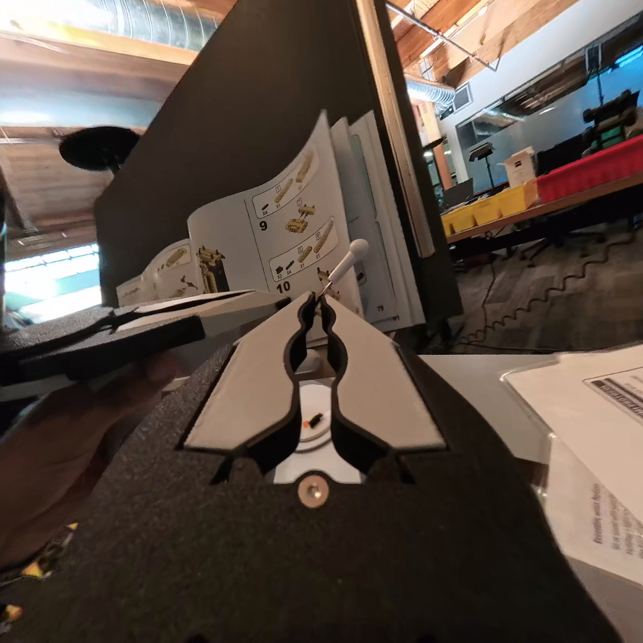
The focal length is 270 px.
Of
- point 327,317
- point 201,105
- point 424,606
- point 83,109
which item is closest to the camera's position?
point 424,606

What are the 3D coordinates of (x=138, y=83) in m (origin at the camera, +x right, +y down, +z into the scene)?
(-1.517, -1.975, 2.236)

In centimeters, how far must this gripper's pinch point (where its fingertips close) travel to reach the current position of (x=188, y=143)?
21.8

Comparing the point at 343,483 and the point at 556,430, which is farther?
the point at 556,430

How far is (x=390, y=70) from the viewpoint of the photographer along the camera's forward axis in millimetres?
149

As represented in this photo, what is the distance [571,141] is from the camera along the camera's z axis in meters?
2.26

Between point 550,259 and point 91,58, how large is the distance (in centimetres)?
427.9

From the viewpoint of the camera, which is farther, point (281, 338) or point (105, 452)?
point (105, 452)

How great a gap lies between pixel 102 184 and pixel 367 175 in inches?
223.10

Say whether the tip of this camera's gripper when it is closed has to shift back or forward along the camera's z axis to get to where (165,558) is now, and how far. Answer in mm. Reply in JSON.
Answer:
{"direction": "back", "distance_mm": 109}

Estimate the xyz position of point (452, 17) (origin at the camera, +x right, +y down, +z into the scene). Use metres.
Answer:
(1.785, -4.143, 3.681)

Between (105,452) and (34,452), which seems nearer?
(34,452)

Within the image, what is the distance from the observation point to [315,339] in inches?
7.17

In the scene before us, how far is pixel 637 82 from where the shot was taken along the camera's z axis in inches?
155.33

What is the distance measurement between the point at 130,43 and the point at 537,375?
2.96 meters

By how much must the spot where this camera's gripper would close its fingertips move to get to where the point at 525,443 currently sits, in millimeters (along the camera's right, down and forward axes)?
(163, 112, 62)

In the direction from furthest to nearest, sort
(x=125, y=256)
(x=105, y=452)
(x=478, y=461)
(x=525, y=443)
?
(x=125, y=256), (x=525, y=443), (x=105, y=452), (x=478, y=461)

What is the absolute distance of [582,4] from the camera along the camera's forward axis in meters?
3.99

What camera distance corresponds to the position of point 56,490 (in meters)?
0.14

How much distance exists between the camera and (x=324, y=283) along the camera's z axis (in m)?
0.16

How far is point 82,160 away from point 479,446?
2.11 m

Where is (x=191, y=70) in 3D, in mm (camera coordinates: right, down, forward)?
(-118, -228, 244)

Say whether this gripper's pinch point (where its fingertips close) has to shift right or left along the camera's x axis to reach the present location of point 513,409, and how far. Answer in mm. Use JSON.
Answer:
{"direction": "right", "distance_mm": 179}

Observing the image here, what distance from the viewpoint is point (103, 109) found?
2.10m

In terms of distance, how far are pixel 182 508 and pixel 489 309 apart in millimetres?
2592

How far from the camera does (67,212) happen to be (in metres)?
4.38

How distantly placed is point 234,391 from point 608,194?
4.946 feet
